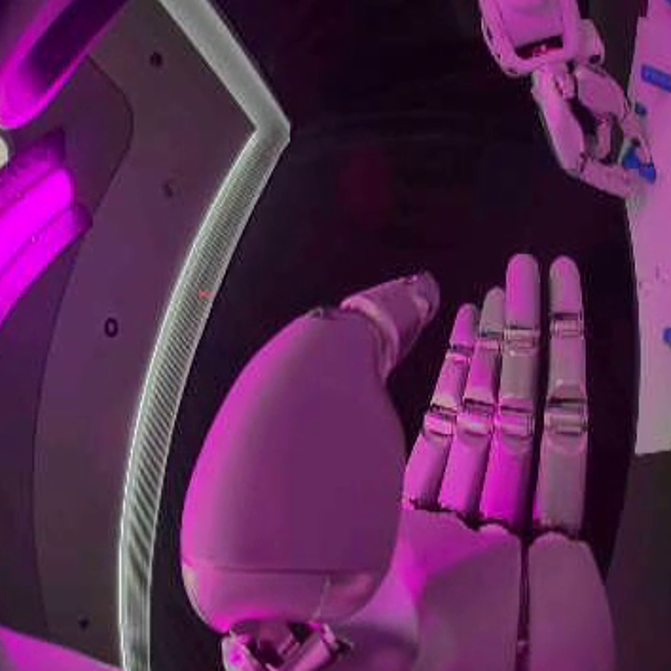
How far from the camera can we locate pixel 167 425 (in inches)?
39.74

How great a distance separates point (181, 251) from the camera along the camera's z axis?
105.8 centimetres

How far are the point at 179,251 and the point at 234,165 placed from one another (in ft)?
1.529

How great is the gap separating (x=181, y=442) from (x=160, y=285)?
21.22 inches

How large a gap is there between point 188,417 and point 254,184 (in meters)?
0.996

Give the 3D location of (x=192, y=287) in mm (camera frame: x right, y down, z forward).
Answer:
(-661, -181, 1102)

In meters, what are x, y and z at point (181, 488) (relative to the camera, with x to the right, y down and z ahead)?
(-0.654, 0.475, 0.895)

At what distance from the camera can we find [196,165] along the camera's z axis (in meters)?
1.070

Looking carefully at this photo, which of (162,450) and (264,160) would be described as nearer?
(162,450)

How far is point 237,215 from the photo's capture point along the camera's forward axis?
4.135 feet

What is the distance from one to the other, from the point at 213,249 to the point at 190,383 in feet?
1.669

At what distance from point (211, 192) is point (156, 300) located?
19.12 inches

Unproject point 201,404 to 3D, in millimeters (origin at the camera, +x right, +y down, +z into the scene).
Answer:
(-553, 213, 980)

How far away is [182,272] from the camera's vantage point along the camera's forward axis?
1.069m

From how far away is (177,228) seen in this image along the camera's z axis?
1.036 m

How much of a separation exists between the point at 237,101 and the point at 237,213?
52.4cm

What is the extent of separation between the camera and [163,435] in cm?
99.2

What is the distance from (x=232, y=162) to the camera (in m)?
1.217

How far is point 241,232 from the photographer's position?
1.284 metres
